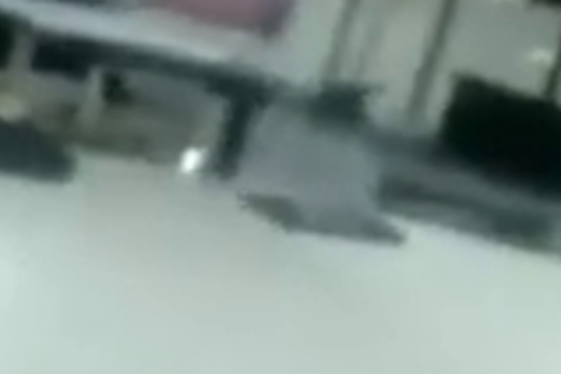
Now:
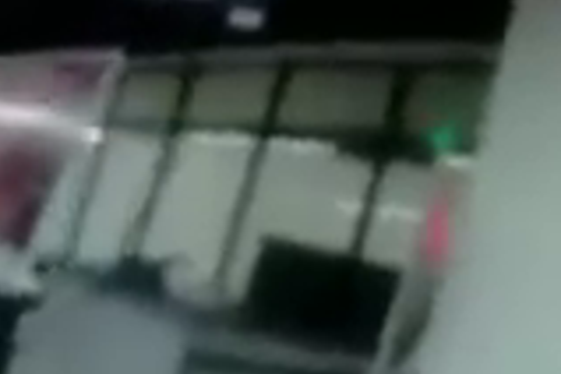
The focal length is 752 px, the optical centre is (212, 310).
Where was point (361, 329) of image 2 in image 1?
[554, 175]
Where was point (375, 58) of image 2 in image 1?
out of view
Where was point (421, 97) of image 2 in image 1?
out of view
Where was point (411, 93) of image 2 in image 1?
out of view
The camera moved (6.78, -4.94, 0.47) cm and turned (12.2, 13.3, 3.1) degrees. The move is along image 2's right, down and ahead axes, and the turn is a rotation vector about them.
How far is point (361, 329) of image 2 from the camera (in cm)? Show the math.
Same point in image 1: (554, 175)
Lens distortion: too large to triangulate
Estimated depth ≈ 330.6 cm
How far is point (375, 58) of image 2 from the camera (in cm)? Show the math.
Same point in image 1: out of view, so can't triangulate
Estimated depth ≈ 424.9 cm
